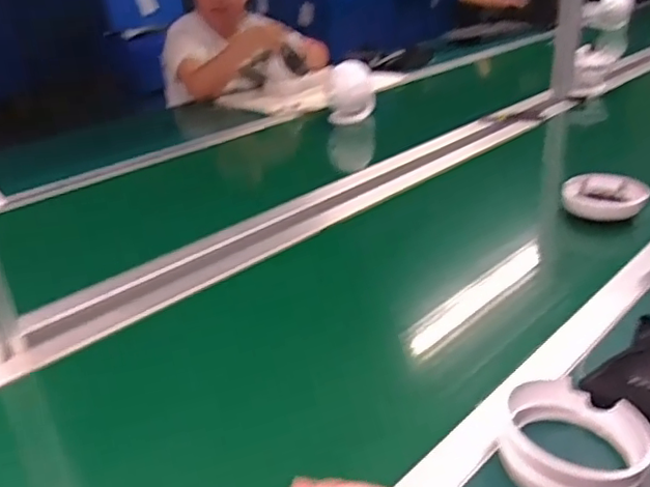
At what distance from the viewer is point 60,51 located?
2362 mm

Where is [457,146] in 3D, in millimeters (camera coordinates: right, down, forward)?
(303, -221, 1382)

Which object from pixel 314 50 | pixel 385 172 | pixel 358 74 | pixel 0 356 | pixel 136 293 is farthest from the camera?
pixel 314 50

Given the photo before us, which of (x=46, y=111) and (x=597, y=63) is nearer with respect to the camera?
(x=597, y=63)

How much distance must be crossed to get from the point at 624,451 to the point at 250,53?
1.66m

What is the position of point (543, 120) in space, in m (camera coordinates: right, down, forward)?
(0.539, -0.303, 1.493)

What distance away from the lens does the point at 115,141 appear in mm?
2582

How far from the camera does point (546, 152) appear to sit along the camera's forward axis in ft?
5.49

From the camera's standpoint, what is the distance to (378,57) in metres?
2.08

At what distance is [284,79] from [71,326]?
4.107 ft

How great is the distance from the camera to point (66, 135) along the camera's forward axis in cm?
247.1

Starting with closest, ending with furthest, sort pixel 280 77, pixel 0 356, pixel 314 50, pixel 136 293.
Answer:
pixel 0 356
pixel 136 293
pixel 280 77
pixel 314 50

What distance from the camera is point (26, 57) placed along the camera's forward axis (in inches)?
89.71

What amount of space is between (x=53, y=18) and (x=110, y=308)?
6.227ft

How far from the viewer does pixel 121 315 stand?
83.7 centimetres

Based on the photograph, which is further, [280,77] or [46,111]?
[46,111]

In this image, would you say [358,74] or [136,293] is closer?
[136,293]

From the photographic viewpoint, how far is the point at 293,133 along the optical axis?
2.03 meters

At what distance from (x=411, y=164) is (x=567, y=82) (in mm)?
588

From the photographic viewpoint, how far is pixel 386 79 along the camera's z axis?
1.96m

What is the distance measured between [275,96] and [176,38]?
424 mm

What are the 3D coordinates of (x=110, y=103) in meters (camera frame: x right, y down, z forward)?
(-0.895, -0.586, 2.534)

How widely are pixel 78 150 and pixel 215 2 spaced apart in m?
1.01
